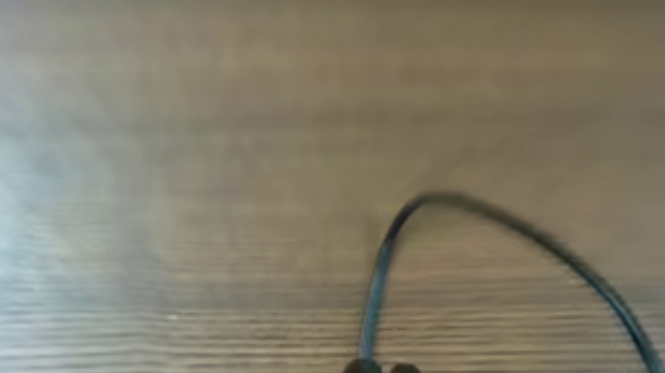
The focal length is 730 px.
point (244, 302) camera distance ... 24 centimeters
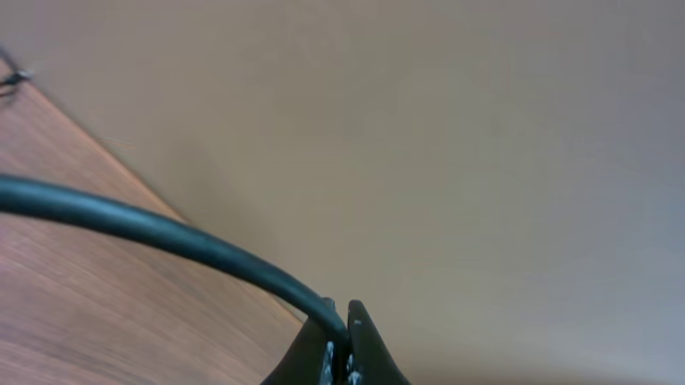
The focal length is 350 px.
point (475, 129) camera distance ... 40 centimeters
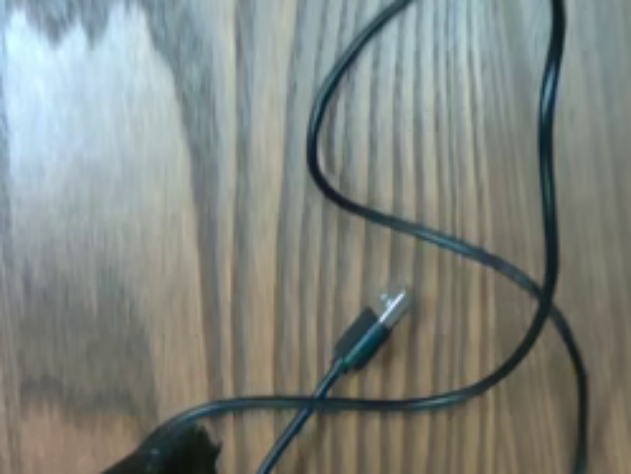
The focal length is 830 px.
point (117, 333) camera distance ... 28 centimeters
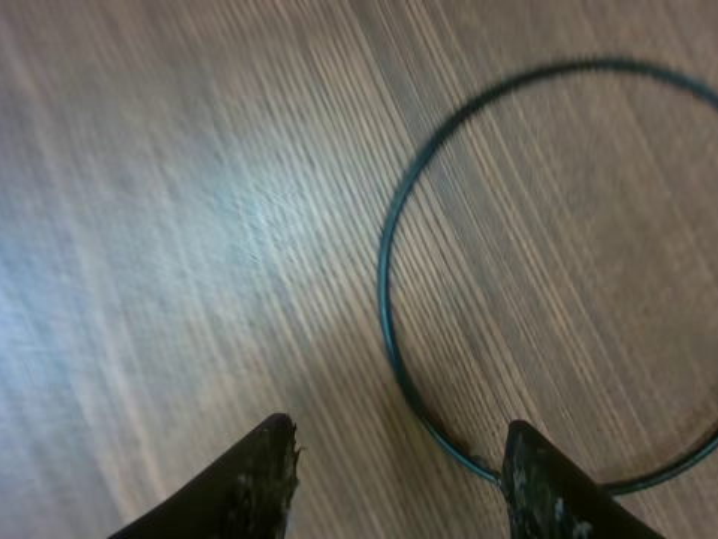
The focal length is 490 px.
point (114, 434) camera distance ... 13 centimeters
